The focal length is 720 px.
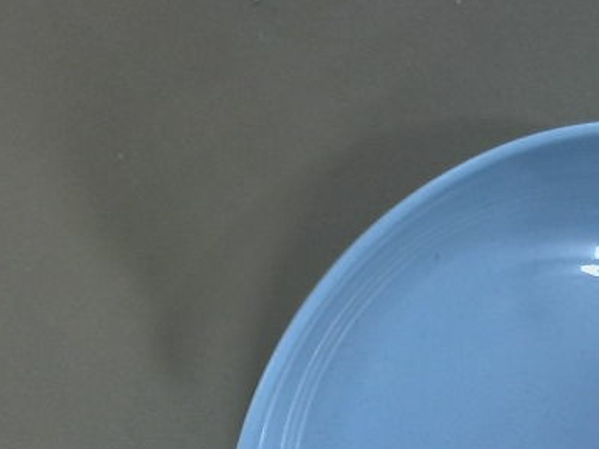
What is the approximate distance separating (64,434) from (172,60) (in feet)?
0.321

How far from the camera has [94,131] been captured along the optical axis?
17.3 cm

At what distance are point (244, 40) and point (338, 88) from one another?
0.089 feet

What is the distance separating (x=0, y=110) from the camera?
16.8 centimetres

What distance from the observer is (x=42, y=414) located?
0.586 feet

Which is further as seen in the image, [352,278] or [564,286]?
[564,286]

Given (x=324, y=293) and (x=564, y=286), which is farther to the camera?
(x=564, y=286)

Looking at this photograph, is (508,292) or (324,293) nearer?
(324,293)

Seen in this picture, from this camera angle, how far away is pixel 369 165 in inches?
7.49

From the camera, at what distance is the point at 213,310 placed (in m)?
0.186

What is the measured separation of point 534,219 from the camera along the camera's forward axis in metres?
0.195

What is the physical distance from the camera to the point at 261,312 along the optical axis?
18.9cm

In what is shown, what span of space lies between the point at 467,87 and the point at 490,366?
7.8cm

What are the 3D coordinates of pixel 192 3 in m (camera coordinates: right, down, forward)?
(-0.026, -0.054, 0.175)

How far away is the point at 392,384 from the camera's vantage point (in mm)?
197

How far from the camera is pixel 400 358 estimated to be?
19.6 centimetres

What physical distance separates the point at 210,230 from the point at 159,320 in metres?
0.026

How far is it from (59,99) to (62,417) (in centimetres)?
7.9

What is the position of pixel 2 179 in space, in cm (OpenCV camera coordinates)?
(-7.1, -1.1, 17.0)

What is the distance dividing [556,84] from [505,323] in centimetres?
6.8

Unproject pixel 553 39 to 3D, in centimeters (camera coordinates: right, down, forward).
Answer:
(6.9, -5.0, 19.7)
